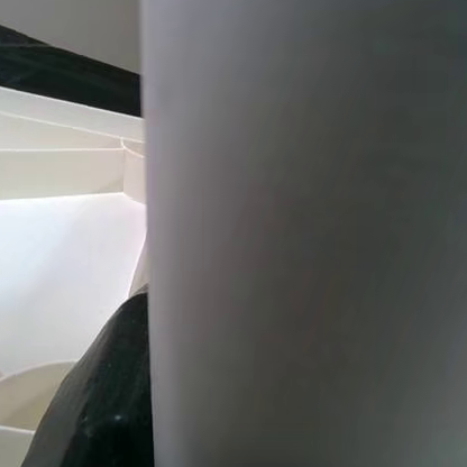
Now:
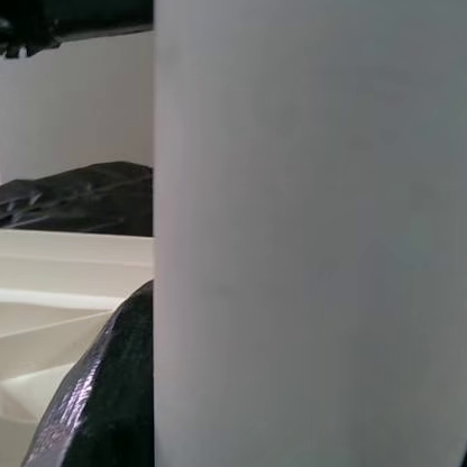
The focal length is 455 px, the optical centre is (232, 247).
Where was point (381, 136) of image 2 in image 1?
out of view
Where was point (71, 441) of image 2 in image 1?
on the gripper
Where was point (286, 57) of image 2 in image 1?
out of view
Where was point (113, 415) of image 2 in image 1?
on the gripper
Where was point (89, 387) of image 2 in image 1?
on the gripper
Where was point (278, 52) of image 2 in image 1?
out of view
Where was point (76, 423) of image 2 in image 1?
on the gripper
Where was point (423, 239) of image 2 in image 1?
out of view
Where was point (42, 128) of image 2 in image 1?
out of view
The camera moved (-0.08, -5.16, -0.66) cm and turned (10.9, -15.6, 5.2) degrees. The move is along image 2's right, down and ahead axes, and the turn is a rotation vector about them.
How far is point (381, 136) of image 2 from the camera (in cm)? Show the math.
Match in image 1: out of view, so can't triangulate
Depth by eye ≈ 4.4 cm
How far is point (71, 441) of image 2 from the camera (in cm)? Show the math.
Match in image 1: it moves with the camera, so can't triangulate
Depth by eye ≈ 5.3 cm
